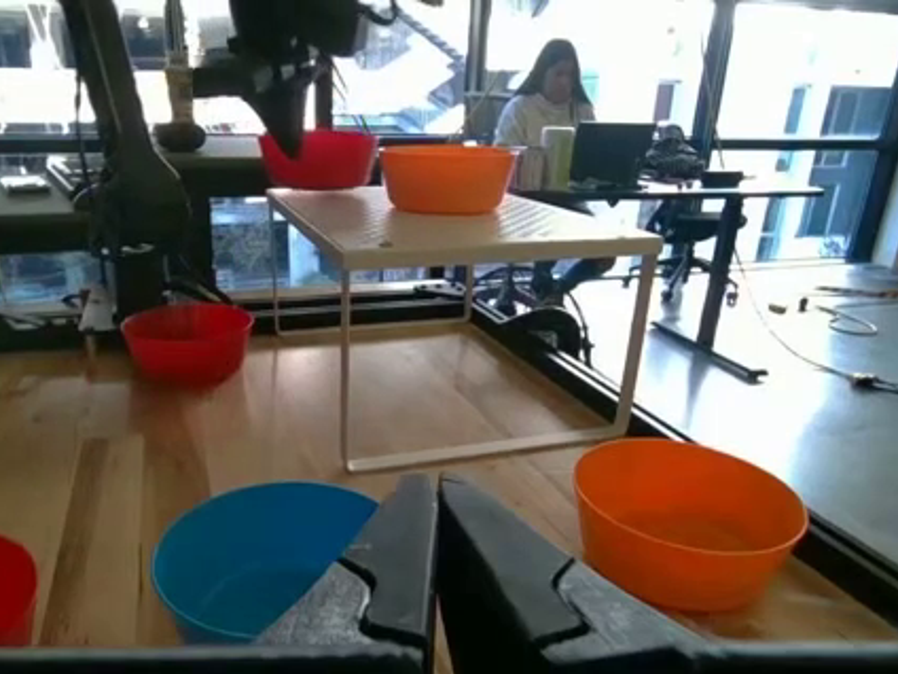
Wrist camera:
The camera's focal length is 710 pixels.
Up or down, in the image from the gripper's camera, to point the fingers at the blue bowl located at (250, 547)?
Should be down.
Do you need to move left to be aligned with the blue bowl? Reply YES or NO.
YES
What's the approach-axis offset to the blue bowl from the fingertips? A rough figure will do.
The blue bowl: 224 millimeters.
